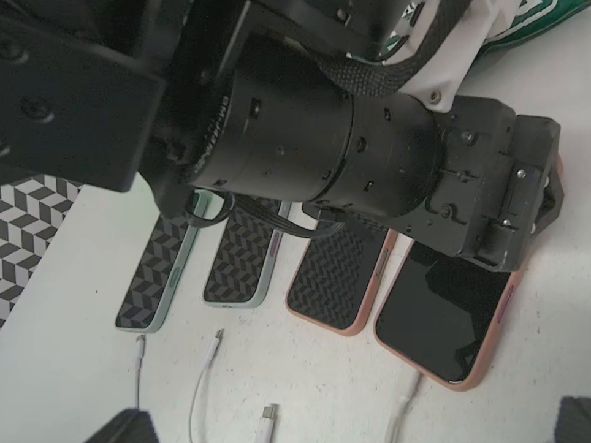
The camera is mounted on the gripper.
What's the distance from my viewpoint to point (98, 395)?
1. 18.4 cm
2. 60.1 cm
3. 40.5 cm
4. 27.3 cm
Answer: 3
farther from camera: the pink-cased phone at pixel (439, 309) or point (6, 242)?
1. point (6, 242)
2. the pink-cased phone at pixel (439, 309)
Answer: 1
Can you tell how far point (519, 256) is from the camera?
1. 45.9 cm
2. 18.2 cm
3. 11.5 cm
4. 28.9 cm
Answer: 2
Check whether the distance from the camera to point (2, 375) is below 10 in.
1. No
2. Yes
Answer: 1
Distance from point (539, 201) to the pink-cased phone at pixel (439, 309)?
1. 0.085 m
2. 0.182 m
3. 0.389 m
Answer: 1
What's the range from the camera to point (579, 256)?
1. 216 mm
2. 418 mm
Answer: 1
